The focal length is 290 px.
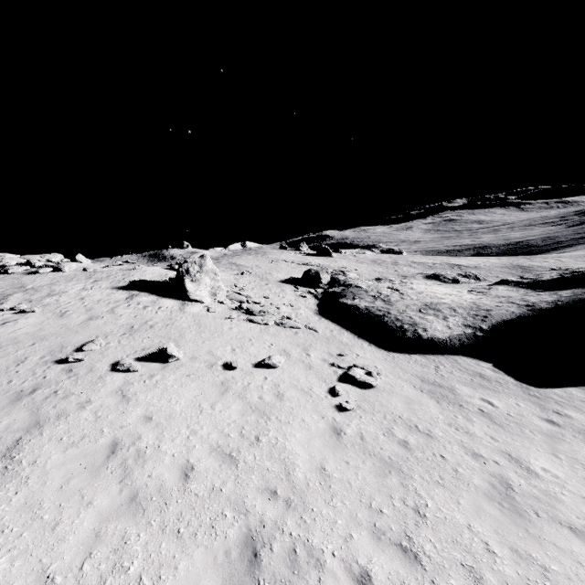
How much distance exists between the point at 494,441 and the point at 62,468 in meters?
11.6

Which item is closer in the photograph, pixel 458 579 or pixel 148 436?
pixel 458 579

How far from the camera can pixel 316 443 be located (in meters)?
8.34

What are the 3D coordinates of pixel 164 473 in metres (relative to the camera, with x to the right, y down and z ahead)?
(-2.95, 4.17, 6.76)

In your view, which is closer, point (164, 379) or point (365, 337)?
point (164, 379)

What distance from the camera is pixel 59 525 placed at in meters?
5.46

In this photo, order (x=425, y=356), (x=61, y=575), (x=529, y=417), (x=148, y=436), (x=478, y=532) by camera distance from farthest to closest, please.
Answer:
(x=425, y=356) > (x=529, y=417) > (x=148, y=436) > (x=478, y=532) > (x=61, y=575)

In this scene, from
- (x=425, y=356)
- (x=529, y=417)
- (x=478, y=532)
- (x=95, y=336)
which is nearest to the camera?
(x=478, y=532)

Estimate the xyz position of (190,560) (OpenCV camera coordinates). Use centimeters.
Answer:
(-177, 466, 509)

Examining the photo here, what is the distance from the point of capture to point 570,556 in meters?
5.49

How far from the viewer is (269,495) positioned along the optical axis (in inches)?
257

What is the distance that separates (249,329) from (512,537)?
13005 millimetres

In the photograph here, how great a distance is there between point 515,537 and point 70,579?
808 centimetres

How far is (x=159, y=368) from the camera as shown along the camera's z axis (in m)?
11.2

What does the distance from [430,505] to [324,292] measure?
22.2 m

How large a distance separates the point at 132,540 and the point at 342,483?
4.42 metres

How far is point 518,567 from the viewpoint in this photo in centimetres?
529

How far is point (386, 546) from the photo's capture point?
5.57m

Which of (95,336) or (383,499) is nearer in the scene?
(383,499)

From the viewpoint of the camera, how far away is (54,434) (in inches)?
298

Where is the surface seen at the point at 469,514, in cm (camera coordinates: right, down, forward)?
(383, 480, 633)

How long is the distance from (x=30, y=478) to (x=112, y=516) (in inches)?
89.7

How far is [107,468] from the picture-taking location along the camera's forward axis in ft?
22.1
